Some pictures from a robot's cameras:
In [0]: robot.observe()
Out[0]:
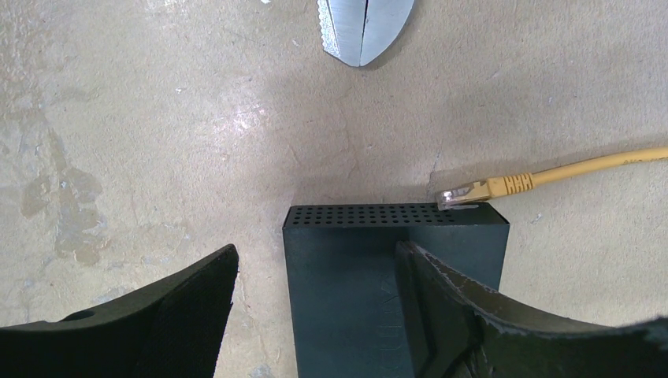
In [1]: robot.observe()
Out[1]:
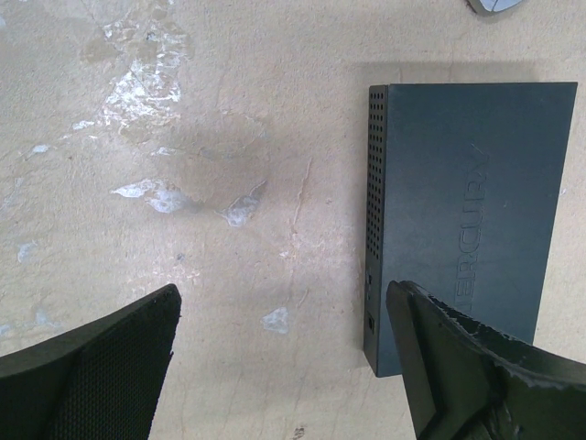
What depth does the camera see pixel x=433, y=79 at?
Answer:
Roughly 20.1 centimeters
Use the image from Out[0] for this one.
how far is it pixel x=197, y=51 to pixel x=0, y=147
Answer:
Roughly 11.4 centimeters
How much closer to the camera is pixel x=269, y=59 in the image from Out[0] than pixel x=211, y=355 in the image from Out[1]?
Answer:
8.2 centimeters
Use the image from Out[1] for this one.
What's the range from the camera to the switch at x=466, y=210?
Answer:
Roughly 19.6 centimeters
